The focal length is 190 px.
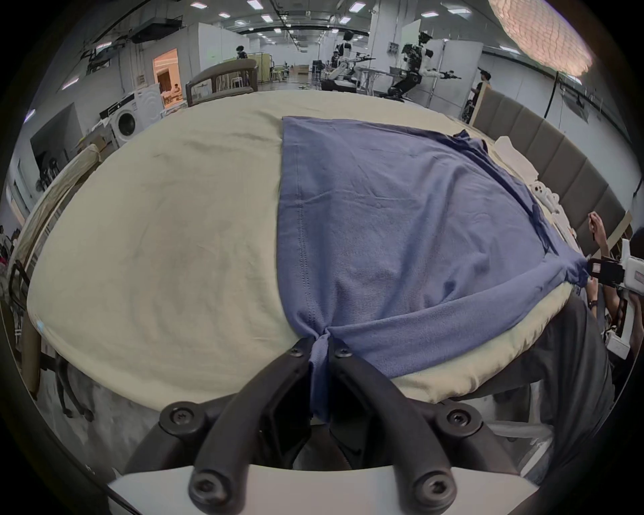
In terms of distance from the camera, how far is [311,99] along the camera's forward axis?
1.669 feet

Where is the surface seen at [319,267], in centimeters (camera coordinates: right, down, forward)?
(-0.2, 0.8, 16.1)

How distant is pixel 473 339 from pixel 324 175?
22.8 cm

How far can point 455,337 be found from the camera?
0.421ft

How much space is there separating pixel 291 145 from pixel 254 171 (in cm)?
8.3

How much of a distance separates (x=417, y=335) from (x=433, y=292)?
0.162ft

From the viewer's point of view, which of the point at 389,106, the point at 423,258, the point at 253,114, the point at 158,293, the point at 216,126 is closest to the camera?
the point at 158,293

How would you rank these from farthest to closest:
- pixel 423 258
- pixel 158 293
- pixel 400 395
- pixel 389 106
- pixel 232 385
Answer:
pixel 389 106
pixel 423 258
pixel 158 293
pixel 232 385
pixel 400 395

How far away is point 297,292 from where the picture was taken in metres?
0.148

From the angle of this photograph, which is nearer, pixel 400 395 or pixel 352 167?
pixel 400 395

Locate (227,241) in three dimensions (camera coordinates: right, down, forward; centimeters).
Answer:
(-8.0, -1.3, 14.6)

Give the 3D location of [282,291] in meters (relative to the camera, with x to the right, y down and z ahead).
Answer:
(-0.032, 0.027, 0.148)

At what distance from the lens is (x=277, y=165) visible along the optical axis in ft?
0.709

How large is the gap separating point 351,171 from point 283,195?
0.288 ft

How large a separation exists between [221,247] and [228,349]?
0.081 m

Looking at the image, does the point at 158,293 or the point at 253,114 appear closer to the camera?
the point at 158,293

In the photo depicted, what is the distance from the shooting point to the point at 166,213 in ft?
0.534

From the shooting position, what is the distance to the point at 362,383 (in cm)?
7.8

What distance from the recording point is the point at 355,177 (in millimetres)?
206

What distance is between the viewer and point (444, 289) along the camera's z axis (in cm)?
15.8

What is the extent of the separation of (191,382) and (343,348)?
0.349ft

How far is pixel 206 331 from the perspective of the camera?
107 millimetres

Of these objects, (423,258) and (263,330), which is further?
(423,258)
